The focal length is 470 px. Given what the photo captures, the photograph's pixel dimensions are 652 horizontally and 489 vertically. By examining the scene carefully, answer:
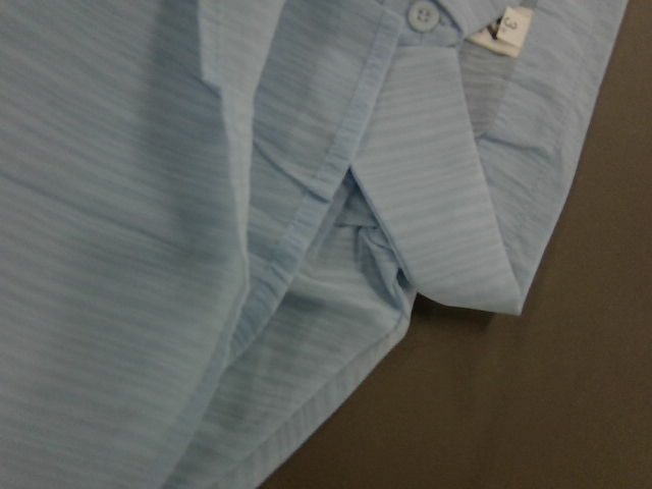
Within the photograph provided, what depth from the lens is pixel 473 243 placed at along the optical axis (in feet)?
0.565

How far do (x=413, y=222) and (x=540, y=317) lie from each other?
6.7 centimetres

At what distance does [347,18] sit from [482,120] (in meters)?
0.065

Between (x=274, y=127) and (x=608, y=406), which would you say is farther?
(x=608, y=406)

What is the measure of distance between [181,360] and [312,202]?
0.221ft

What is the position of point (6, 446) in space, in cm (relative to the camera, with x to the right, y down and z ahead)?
(-9.5, 6.0, 13.9)

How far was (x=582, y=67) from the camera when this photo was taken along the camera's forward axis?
200 millimetres

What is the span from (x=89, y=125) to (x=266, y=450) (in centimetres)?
12.1

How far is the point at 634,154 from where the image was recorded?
0.203 meters

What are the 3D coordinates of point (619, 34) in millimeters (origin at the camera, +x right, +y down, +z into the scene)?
(130, -93, 208)

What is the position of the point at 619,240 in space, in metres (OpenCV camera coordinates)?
(0.123, -0.001, 0.197)

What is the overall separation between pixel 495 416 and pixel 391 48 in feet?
0.474

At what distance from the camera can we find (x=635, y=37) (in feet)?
0.687

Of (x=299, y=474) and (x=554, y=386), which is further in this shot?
(x=554, y=386)

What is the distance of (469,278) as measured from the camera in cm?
16.8

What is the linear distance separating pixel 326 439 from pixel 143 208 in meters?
0.099

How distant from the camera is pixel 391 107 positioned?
0.586 feet

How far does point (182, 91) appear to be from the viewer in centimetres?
16.1

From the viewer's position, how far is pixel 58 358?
0.144 meters

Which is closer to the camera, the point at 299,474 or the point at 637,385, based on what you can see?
the point at 299,474

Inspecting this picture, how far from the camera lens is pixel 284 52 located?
170mm
